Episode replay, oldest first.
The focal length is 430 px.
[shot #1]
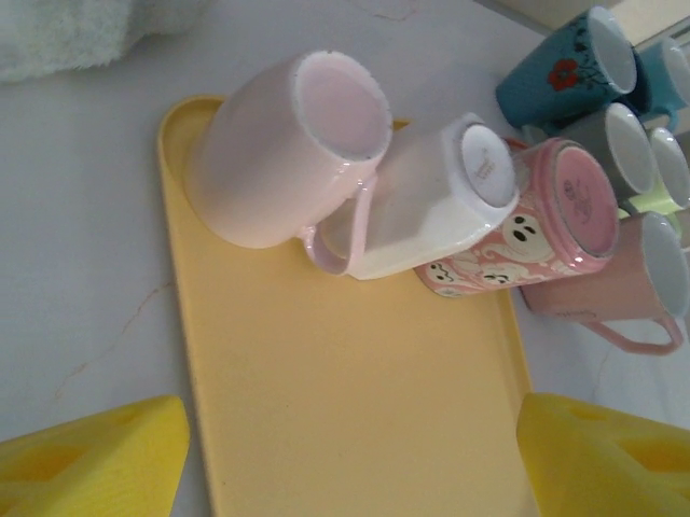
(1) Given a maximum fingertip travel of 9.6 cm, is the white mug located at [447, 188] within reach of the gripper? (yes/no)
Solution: No
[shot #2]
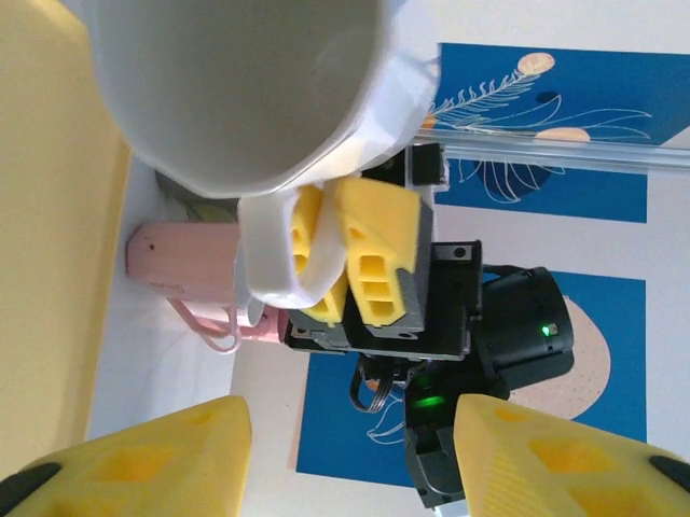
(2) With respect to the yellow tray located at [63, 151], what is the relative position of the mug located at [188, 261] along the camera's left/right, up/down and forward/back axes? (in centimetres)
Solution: Right by 6.4 cm, down by 8.0 cm, forward by 7.6 cm
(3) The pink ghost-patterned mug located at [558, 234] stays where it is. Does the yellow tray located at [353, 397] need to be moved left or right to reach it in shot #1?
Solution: Right
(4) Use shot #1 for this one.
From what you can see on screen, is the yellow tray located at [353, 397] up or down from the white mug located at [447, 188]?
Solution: Down
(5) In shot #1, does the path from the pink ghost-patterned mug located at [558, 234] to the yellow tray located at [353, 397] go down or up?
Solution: Down
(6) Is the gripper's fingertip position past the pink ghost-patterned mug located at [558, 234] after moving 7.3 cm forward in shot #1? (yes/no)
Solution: No
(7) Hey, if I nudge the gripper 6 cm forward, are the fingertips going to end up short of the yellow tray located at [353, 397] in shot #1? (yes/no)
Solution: Yes
